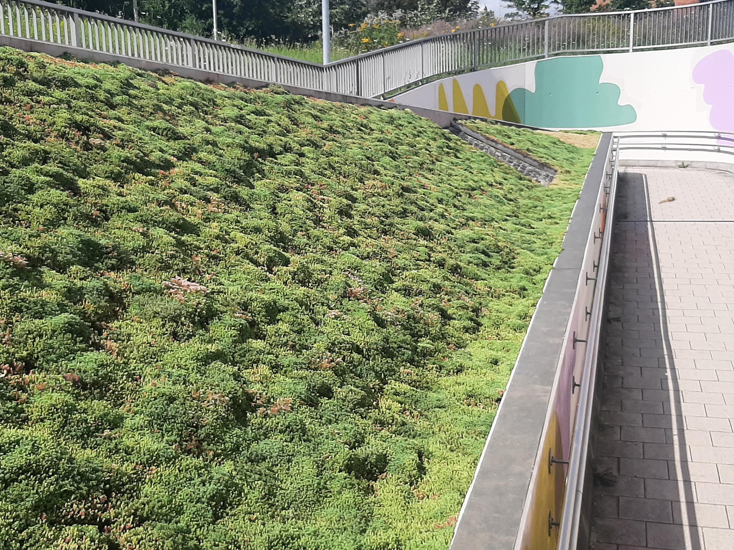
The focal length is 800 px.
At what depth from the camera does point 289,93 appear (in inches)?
665

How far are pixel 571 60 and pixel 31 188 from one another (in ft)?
84.3

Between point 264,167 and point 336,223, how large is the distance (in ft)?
5.21

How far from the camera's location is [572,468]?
5145mm

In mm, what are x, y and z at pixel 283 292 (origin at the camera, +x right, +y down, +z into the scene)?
(-824, 177, 7862)

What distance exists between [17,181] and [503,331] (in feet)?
17.5

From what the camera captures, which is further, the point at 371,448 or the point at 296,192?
the point at 296,192

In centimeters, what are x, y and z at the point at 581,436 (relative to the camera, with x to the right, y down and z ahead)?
(157, 118, 585)

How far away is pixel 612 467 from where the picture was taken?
6.98 metres

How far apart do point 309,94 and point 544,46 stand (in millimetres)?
15450

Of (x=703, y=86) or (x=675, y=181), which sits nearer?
(x=675, y=181)

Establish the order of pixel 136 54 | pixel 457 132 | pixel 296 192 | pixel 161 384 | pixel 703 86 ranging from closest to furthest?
pixel 161 384 → pixel 296 192 → pixel 136 54 → pixel 457 132 → pixel 703 86

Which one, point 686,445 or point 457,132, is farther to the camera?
point 457,132

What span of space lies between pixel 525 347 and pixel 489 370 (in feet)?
7.30

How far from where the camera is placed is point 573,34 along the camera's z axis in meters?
29.8

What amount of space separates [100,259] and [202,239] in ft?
4.77

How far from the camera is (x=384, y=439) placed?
6146mm

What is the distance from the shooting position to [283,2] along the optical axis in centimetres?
6412

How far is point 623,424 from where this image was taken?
7.77 m

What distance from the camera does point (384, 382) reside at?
7145 millimetres

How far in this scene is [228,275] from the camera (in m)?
7.73

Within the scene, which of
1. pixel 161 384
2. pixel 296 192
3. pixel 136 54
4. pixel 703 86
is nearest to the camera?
pixel 161 384

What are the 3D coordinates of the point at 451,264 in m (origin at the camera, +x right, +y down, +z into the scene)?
(1.14, -0.15, 10.84)
